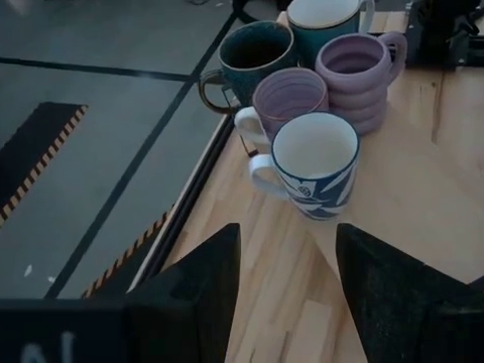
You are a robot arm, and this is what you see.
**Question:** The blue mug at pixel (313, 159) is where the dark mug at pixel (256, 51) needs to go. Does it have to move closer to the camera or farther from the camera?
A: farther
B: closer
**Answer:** B

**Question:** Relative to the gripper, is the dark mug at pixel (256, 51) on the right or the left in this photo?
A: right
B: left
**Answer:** B

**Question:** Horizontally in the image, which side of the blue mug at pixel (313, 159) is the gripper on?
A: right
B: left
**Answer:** B

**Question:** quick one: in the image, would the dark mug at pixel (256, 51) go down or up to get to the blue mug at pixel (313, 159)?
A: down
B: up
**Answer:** A

